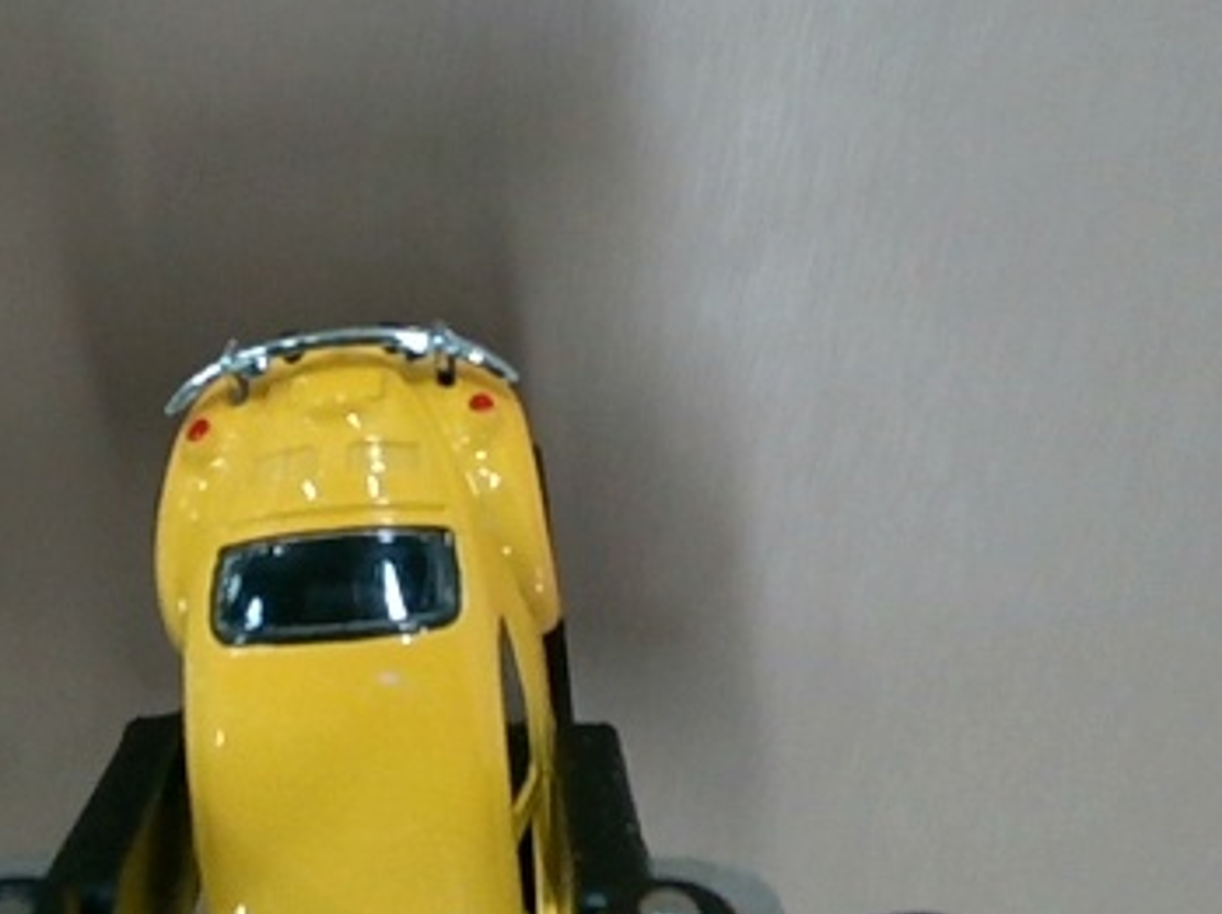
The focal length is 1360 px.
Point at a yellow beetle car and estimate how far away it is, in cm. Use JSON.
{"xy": [355, 555], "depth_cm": 13.9}
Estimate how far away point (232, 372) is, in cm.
15.4
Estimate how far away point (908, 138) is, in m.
0.17
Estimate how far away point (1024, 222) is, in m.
0.17
